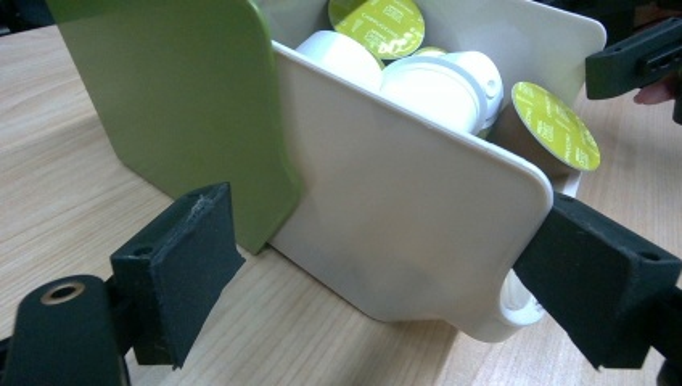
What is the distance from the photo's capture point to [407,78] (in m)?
0.167

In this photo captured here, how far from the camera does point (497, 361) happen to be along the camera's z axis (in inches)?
6.25

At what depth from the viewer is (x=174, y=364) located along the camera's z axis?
0.236ft

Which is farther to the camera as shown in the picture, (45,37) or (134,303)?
(45,37)

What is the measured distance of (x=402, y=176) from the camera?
0.286ft

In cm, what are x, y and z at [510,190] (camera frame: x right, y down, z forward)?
(3.5, -0.1, 7.3)

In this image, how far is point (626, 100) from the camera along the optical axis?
35.7 cm

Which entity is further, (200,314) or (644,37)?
(644,37)

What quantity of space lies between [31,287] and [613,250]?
220 mm

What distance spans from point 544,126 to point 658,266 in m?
0.109

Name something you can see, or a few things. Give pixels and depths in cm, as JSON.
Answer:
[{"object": "sleeve", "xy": [184, 97], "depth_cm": 13.6}]

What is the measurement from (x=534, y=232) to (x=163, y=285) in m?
0.079

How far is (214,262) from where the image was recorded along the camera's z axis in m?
0.088

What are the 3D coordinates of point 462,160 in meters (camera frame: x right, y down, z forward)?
(0.026, -0.007, 0.075)

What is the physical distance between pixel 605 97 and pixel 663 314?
5.70 inches

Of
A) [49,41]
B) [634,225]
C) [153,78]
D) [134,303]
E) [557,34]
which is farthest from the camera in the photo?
[49,41]

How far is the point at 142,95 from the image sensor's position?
0.155 meters

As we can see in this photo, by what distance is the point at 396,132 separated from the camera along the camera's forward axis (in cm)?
8.1
